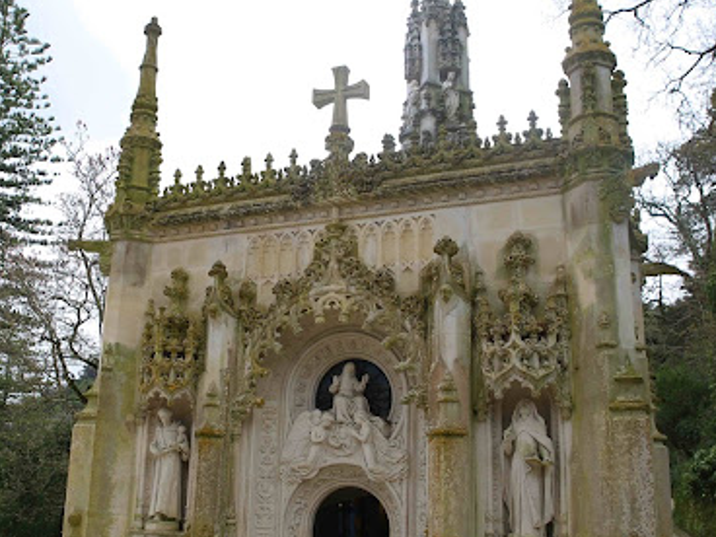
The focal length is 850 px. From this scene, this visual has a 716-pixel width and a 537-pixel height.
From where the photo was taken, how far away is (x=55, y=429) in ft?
70.4

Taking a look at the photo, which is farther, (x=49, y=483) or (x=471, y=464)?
(x=49, y=483)

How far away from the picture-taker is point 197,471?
10317mm

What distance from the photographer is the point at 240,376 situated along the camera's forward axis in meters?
10.8

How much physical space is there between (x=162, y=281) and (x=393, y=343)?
375 cm

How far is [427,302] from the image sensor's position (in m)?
10.3

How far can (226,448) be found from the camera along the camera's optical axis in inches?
416

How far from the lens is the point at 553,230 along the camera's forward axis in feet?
33.2

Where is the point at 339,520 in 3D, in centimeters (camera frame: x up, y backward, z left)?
(-421, -1411, 32)

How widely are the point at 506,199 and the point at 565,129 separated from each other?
108 centimetres

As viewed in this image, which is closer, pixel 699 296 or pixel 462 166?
pixel 462 166

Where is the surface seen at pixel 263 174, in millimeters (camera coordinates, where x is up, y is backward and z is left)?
(1322, -11803, 1326)

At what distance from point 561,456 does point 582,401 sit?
0.64 metres

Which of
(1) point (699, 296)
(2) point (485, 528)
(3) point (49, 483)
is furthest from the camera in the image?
(1) point (699, 296)

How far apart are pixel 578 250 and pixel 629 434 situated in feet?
7.03

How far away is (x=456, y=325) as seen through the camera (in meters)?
9.81

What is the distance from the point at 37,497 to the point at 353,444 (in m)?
13.7

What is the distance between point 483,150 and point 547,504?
4271 millimetres

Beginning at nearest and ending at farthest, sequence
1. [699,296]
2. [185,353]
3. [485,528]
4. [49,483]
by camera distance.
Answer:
1. [485,528]
2. [185,353]
3. [49,483]
4. [699,296]

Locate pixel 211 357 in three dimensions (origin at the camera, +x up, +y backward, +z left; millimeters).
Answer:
(-1150, -10867, 1909)

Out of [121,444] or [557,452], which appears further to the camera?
[121,444]

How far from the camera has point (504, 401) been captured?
389 inches

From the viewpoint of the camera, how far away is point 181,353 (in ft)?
36.9
